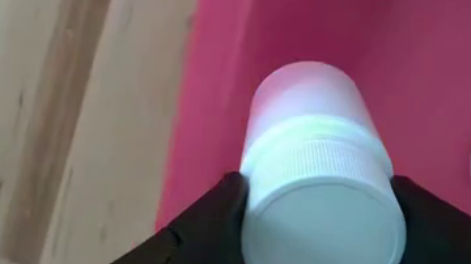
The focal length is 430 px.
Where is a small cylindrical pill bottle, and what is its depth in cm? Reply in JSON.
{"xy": [319, 207], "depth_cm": 8.4}
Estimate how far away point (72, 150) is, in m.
0.183
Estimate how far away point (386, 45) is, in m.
0.169
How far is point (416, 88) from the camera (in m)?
0.175
